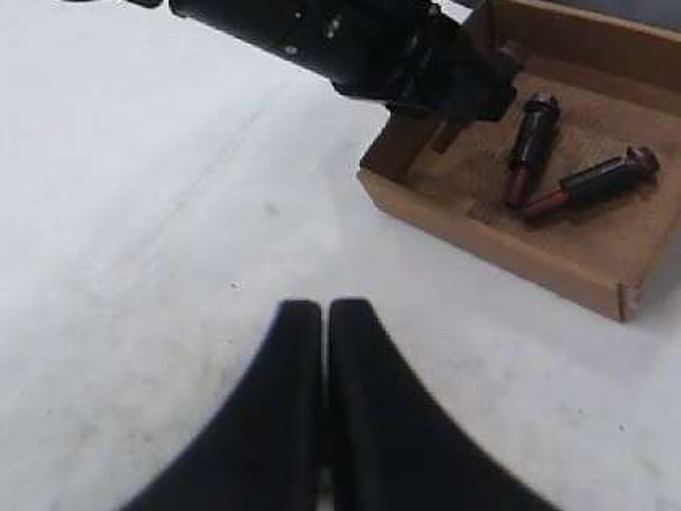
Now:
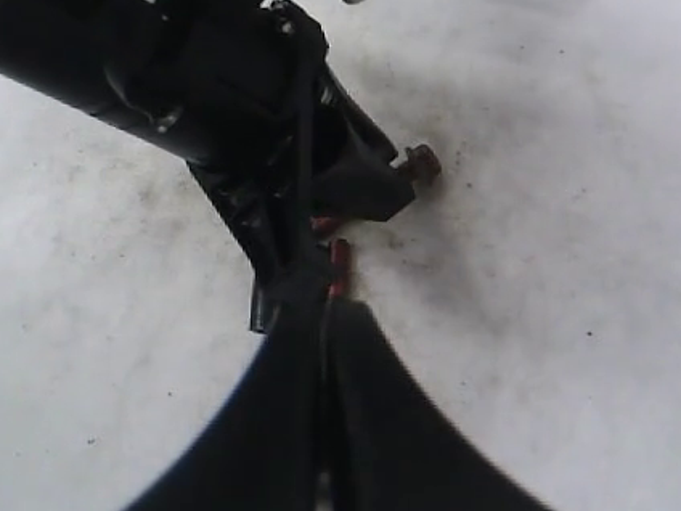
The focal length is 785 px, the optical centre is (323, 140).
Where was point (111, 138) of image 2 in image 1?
[138, 401]
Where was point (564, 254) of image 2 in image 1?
out of view
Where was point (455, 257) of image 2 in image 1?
out of view
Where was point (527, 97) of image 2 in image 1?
[582, 470]
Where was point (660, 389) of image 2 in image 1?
out of view
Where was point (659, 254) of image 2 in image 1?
out of view
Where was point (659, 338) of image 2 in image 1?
out of view
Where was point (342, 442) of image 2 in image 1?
on the gripper
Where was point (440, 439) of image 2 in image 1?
on the gripper
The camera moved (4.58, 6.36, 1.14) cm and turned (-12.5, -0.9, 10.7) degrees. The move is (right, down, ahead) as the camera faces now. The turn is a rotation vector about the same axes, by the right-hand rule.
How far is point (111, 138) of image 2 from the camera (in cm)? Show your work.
In image 1: (138, 401)
Lens distortion: small
With the camera's turn undone = (138, 401) rotated by (12.5, 0.9, -10.7) degrees = (193, 248)
Parallax in y = 248 − 138 = 110 px
Pixels from centre = 248 − 140 = 108 px
Depth = (focal length × move down − pixels from centre × move ahead) / parallax = (785 × 6.36 − 108 × 1.14) / 110 = (4992.6 − 123.12) / 110 = 4869.48 / 110 = 44.3 cm
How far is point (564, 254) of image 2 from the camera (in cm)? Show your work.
In image 1: out of view, so can't triangulate
Estimated depth ≈ 33.1 cm
